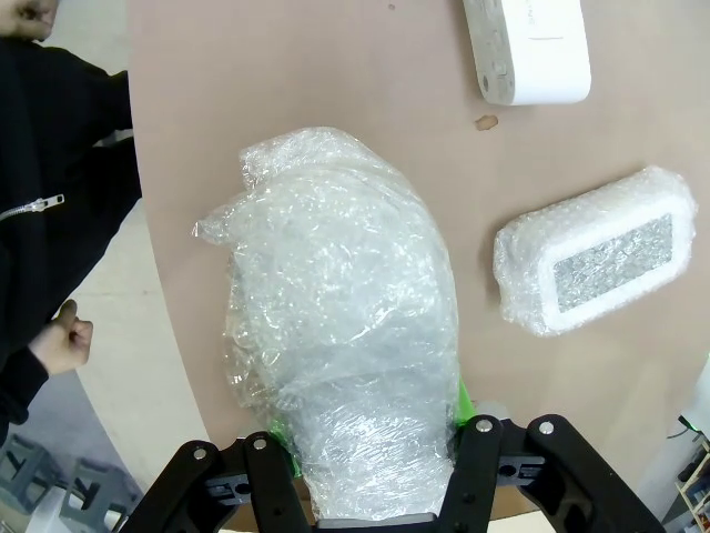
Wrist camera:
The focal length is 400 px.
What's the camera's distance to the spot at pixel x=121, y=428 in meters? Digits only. 1.588
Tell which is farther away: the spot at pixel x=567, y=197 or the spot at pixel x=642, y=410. spot at pixel x=642, y=410
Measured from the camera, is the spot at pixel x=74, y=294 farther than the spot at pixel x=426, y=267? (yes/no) yes
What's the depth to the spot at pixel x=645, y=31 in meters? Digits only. 0.208
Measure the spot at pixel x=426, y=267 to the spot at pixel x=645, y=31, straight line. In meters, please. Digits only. 0.296
